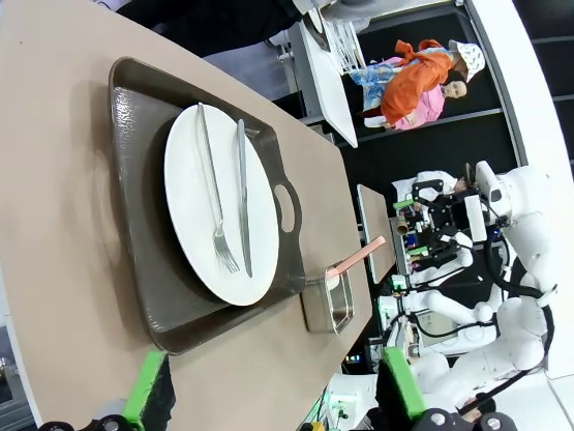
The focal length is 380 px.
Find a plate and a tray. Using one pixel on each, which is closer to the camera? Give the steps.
Plate: at (183, 207), depth ≈ 38.2 cm
Tray: at (131, 155), depth ≈ 34.1 cm
Depths: 34.1 < 38.2
Closer: tray
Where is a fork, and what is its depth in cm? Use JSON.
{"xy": [222, 245], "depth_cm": 44.6}
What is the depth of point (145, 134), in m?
0.363
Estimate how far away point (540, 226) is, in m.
0.581
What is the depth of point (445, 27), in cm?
343.7
